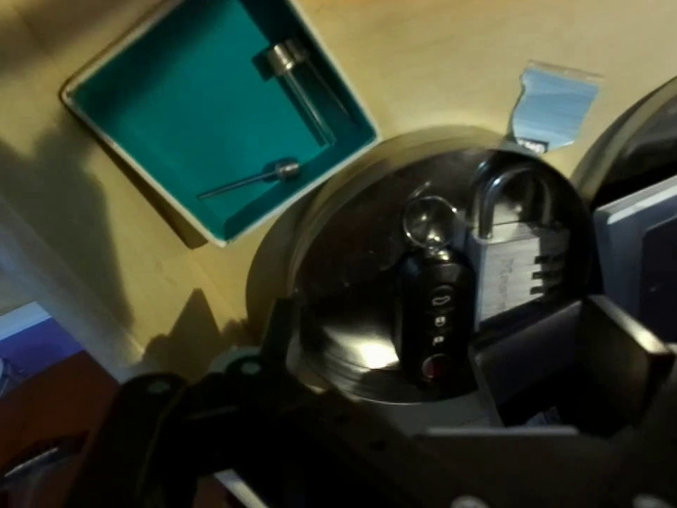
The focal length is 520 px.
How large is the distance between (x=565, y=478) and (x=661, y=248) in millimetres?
146

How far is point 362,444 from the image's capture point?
8.4cm

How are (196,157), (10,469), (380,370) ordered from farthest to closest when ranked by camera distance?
(10,469)
(380,370)
(196,157)

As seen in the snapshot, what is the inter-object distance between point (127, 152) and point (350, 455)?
12.6cm

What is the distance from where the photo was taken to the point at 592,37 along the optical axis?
18.6 cm

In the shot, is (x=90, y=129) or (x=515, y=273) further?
(x=515, y=273)

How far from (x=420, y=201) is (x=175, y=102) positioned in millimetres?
95

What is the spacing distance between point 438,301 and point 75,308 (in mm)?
134

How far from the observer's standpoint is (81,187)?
146mm

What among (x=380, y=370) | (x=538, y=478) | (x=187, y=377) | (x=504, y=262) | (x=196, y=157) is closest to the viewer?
(x=538, y=478)

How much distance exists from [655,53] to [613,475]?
0.177 meters

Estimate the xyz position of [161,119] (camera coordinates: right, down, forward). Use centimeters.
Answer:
(-5.9, -4.5, 17.2)

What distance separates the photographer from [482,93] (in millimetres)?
191

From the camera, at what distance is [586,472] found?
0.281ft

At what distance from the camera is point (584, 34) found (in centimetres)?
18.5

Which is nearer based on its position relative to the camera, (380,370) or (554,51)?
(554,51)

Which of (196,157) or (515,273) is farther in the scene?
(515,273)

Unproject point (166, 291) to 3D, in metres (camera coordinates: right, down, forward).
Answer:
(-0.056, 0.012, 0.169)

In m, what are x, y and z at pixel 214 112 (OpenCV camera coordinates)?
(-0.042, -0.048, 0.175)

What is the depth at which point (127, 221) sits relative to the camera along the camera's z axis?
16.4 centimetres

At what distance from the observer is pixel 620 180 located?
21.1 centimetres

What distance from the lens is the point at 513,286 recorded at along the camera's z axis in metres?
0.212

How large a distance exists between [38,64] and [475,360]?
18.7cm
